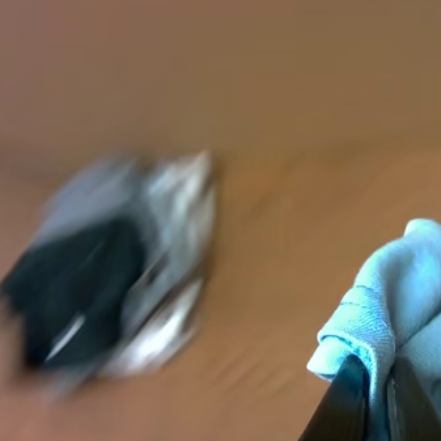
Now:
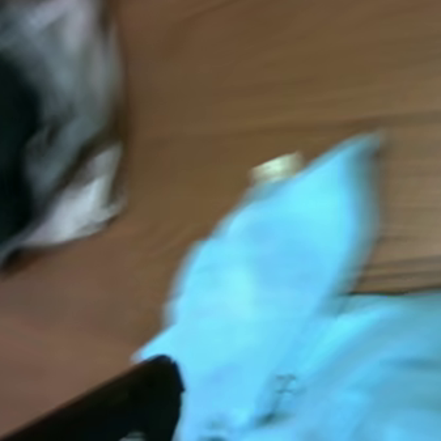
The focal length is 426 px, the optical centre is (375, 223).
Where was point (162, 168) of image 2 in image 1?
[228, 313]
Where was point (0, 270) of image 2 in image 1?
[78, 385]
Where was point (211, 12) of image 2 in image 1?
[287, 192]
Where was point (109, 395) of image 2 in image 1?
on the gripper
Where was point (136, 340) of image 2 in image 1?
out of view
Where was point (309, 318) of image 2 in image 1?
out of view
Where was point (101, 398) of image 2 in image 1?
on the gripper
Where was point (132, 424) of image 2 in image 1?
on the gripper
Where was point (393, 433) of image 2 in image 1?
out of view
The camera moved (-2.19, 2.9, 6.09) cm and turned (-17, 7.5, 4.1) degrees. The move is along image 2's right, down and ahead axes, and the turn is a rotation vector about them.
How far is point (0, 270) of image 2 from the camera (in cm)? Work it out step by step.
Same point in image 1: (78, 385)
Lens distortion: too large to triangulate
Depth by eye ~ 51.4 cm
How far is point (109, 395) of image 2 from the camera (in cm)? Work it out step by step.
Same point in image 1: it moves with the camera, so can't triangulate
Depth by eye ~ 7.2 cm
